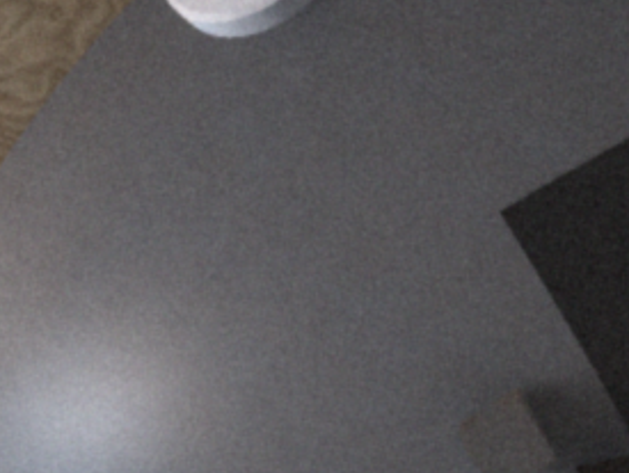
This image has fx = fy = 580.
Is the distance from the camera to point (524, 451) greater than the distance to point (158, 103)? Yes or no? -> No
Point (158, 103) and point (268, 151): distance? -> That's roughly 7.1 cm.
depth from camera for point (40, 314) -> 30.5 cm, roughly.
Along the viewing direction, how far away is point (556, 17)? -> 23.3 cm from the camera.
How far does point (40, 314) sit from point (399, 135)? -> ~21.6 cm
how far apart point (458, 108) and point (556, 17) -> 6.3 cm
